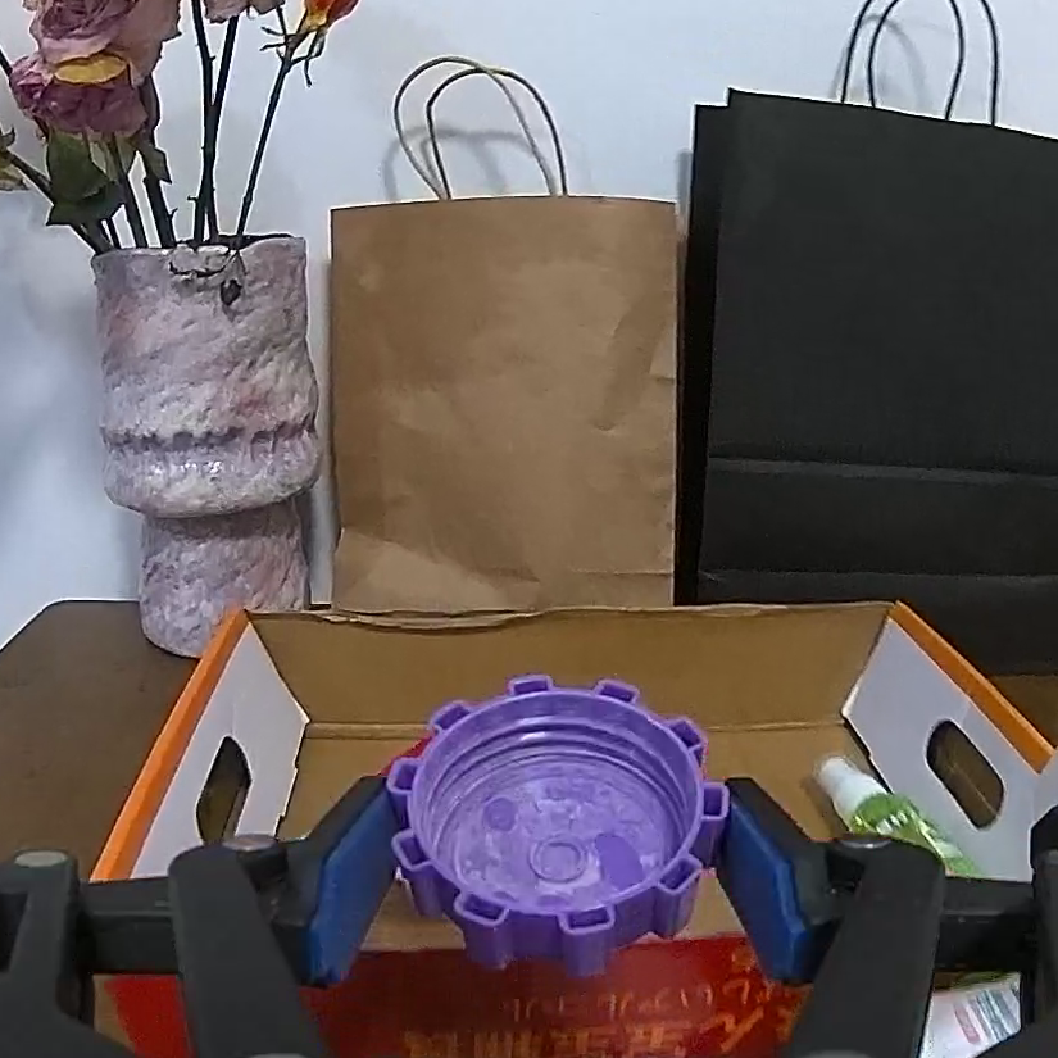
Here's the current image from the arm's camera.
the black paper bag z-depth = 482 mm
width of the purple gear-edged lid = 48 mm
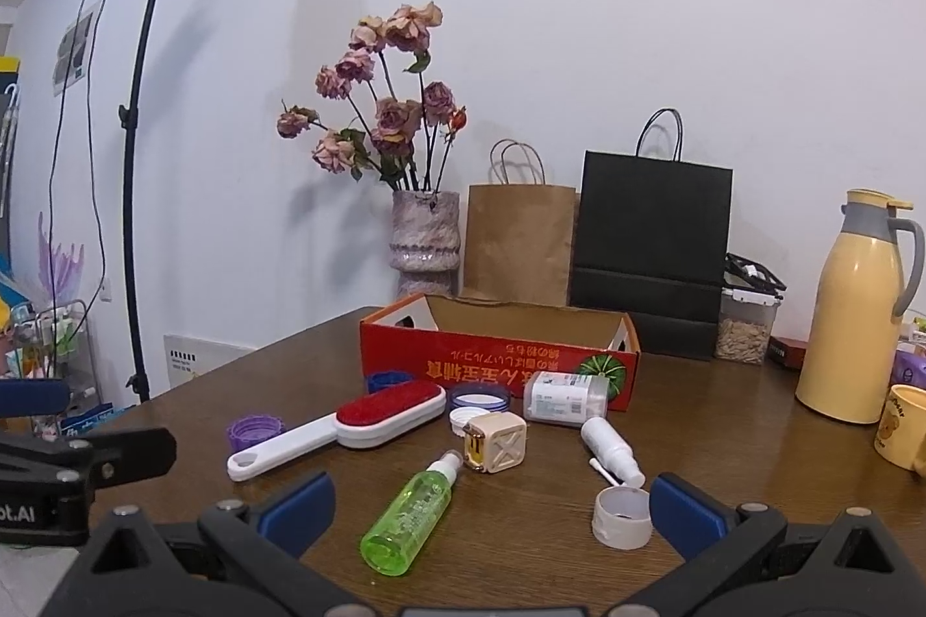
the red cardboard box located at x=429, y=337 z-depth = 549 mm
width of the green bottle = 31 mm
